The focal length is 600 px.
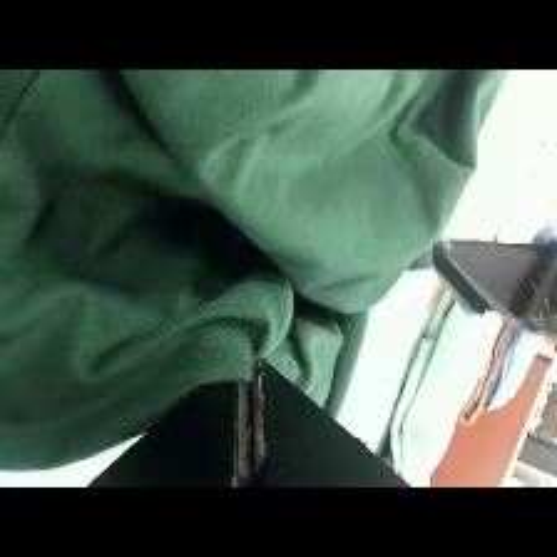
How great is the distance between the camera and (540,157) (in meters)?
0.670

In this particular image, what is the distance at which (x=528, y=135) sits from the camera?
58.3 centimetres
